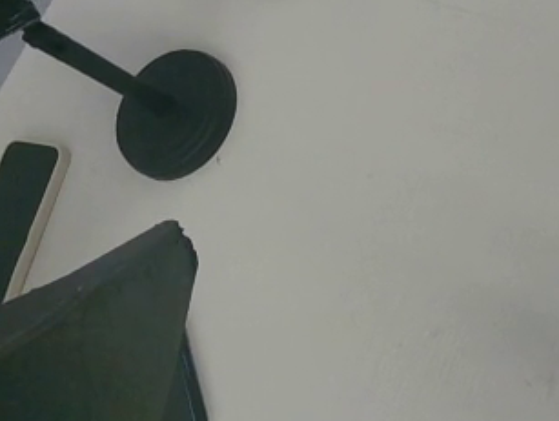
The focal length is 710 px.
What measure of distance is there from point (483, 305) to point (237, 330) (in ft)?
0.60

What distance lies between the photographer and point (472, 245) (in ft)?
1.48

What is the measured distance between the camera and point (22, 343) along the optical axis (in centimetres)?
9.3

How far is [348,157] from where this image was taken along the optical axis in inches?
20.35

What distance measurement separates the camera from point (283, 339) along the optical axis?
0.51 metres

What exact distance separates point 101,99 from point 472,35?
0.35 meters

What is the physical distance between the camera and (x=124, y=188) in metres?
0.62

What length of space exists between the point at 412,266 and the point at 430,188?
55 mm

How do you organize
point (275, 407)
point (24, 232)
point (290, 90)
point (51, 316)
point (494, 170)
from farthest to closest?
point (24, 232) > point (290, 90) > point (275, 407) > point (494, 170) > point (51, 316)

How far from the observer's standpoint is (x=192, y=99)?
0.60m

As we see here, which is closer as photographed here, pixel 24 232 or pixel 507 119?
pixel 507 119

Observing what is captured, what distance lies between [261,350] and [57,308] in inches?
16.45

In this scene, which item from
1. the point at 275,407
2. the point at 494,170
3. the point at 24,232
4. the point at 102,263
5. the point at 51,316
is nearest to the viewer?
the point at 51,316

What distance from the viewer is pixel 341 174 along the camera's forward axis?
517mm

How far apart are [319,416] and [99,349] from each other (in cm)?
38.6

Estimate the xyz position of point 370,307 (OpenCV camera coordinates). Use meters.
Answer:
(0.061, 0.064, 0.478)

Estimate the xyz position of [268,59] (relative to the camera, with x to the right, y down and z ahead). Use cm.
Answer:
(-0.8, -12.3, 58.2)

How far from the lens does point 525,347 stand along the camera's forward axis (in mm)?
417

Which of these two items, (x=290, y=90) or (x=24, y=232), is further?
(x=24, y=232)

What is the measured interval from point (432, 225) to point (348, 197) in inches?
2.69

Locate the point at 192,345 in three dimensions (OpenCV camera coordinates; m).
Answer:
(-0.061, 0.097, 0.545)

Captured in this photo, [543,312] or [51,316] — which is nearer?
[51,316]

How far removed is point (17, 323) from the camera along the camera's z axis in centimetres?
10.0
